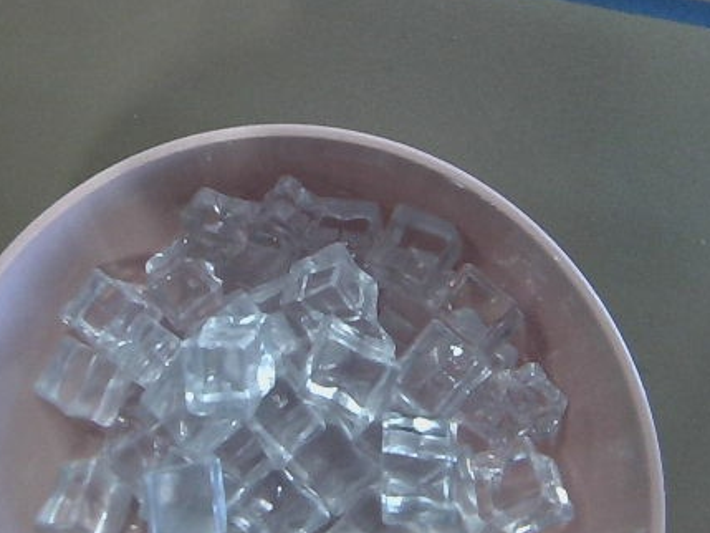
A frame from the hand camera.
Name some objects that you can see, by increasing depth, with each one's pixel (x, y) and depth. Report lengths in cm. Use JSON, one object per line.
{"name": "clear plastic cube", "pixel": [229, 366], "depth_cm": 21.9}
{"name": "clear plastic cube", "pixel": [351, 374], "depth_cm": 23.8}
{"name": "clear plastic cube", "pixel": [330, 464], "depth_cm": 23.8}
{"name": "clear plastic cube", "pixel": [283, 422], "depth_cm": 23.8}
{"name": "clear plastic cube", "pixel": [244, 459], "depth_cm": 23.9}
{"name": "clear plastic cube", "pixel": [441, 366], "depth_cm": 24.8}
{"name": "clear plastic cube", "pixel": [326, 282], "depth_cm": 24.9}
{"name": "clear plastic cube", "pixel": [472, 288], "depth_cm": 25.1}
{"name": "clear plastic cube", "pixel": [417, 247], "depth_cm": 25.6}
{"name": "clear plastic cube", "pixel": [101, 313], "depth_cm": 25.9}
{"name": "clear plastic cube", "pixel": [81, 381], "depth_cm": 26.1}
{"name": "clear plastic cube", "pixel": [187, 290], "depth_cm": 26.4}

